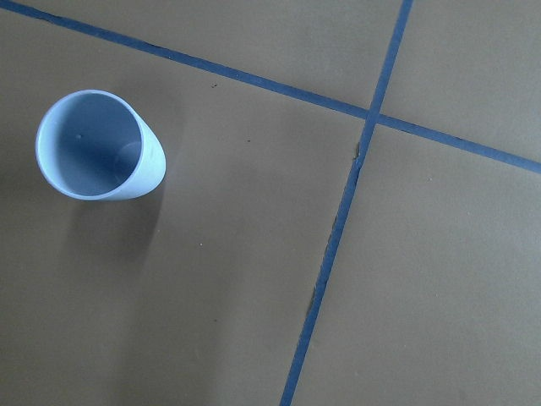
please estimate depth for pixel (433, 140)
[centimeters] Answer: 38.6
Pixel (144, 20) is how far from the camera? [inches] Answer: 15.4
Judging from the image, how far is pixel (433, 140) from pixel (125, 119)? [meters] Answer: 0.287
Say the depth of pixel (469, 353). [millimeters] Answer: 374
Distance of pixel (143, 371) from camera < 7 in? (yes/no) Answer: No.
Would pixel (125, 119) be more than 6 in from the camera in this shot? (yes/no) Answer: Yes.
